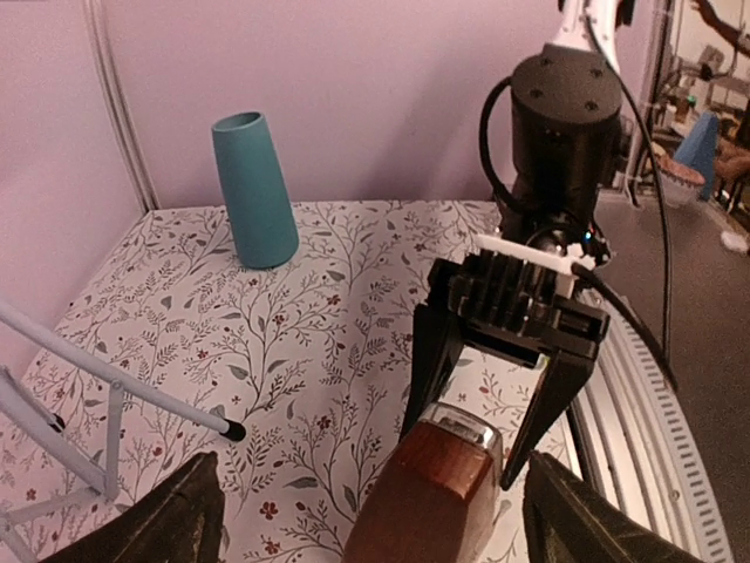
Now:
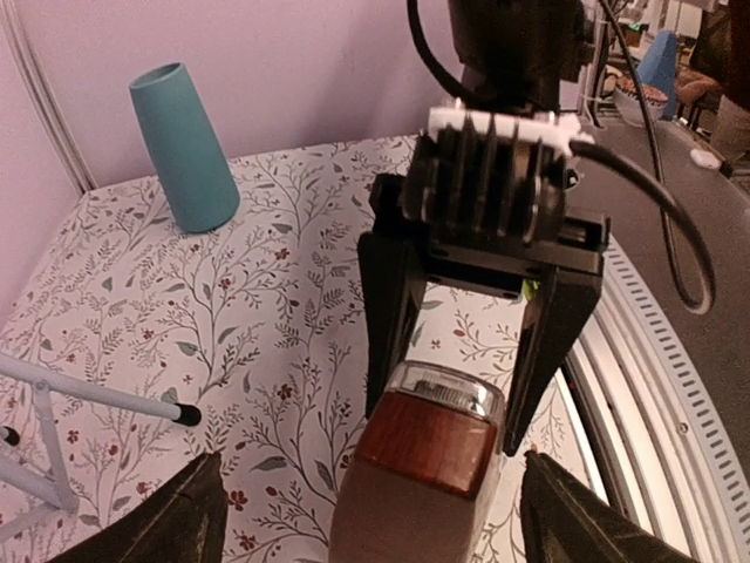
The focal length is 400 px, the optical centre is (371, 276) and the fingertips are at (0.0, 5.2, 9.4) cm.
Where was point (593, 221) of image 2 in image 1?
[596, 317]
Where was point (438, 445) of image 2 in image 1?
[449, 462]
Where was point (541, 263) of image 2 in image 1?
[549, 344]
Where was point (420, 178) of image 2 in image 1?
[460, 288]
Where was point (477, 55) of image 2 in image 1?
[530, 174]
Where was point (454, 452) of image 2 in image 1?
[459, 469]
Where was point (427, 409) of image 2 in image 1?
[445, 437]
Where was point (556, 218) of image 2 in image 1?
[542, 324]
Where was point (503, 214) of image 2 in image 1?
[506, 318]
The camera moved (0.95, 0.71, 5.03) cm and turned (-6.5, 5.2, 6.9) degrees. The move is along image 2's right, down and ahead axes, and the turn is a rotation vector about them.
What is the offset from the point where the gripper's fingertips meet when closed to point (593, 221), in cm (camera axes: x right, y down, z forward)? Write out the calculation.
Match in image 1: (596, 317)
Lens distortion: too large to triangulate
Depth ≈ 14.0 cm
Right of the camera ≈ 8.8 cm
Down from the camera ≈ -2.2 cm
From the fingertips = (right, down, depth) − fingertips = (8.8, -2.2, 14.0) − (0.0, 5.2, 9.4) = (8.8, -7.4, 4.6) cm
Between the fingers? no
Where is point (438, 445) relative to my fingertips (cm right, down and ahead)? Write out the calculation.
Match in image 1: (449, 462)
Lens distortion: too large to triangulate
Depth ≈ 10.4 cm
Right of the camera ≈ 1.9 cm
Down from the camera ≈ 4.7 cm
From the fingertips = (right, down, depth) − fingertips = (1.9, 4.7, 10.4) − (0.0, 5.2, 9.4) = (1.9, -0.5, 1.0) cm
Between the fingers? maybe
